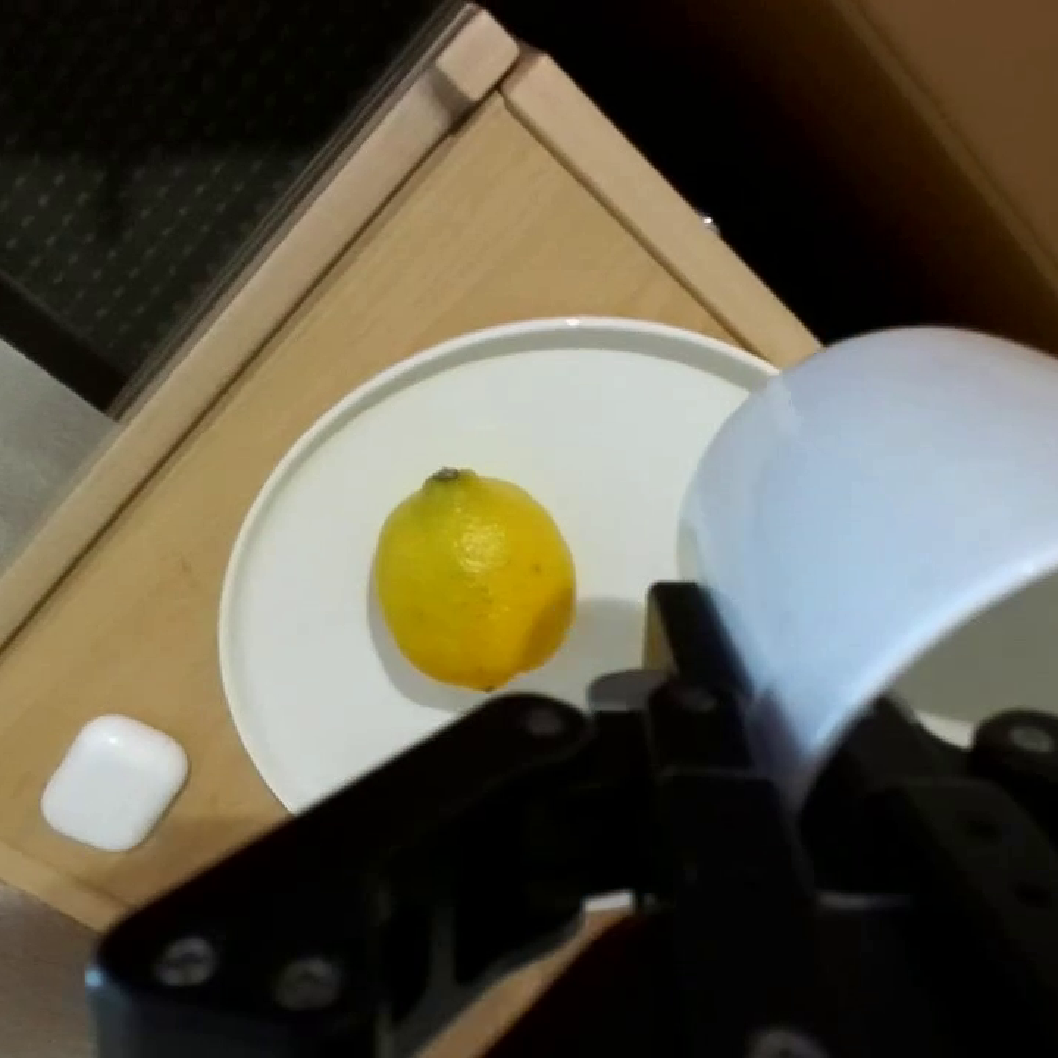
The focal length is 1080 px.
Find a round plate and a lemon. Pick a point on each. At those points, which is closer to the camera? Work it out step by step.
Round plate: pixel (573, 406), depth ≈ 37.4 cm
Lemon: pixel (476, 578), depth ≈ 34.0 cm
Compare the depths: 34.0 < 37.4
Answer: lemon
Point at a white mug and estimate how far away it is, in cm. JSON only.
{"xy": [985, 541], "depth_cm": 11.9}
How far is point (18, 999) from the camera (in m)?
0.55
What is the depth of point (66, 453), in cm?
95.7
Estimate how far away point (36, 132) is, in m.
1.00
